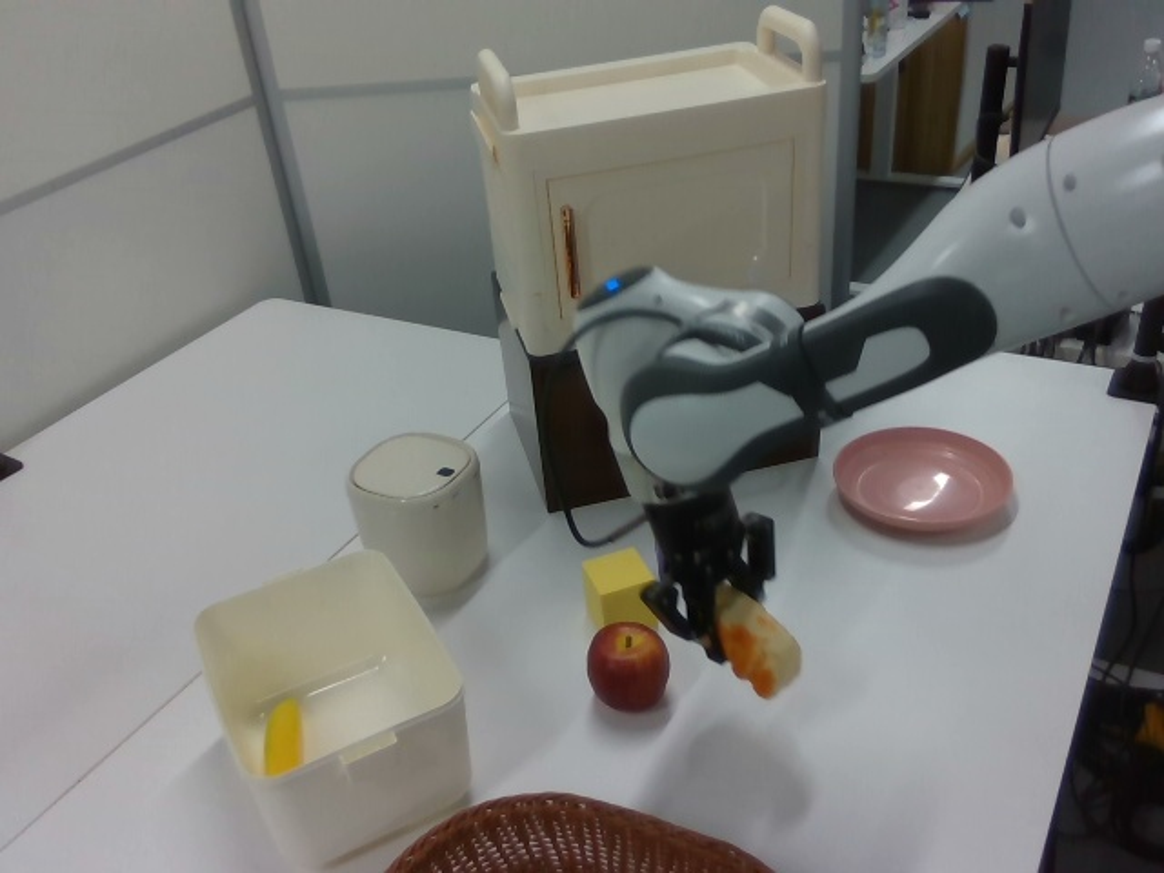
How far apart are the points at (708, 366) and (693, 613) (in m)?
0.315
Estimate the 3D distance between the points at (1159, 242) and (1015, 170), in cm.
9.0
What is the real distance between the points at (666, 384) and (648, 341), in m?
0.106
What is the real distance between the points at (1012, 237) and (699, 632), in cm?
45.3
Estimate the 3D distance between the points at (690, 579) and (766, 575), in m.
0.086
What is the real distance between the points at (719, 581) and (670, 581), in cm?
4.9
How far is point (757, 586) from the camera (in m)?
0.973
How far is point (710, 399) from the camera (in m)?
0.711
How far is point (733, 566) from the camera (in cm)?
94.6
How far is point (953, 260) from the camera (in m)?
0.636
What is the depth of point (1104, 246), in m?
0.605
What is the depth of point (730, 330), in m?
0.768
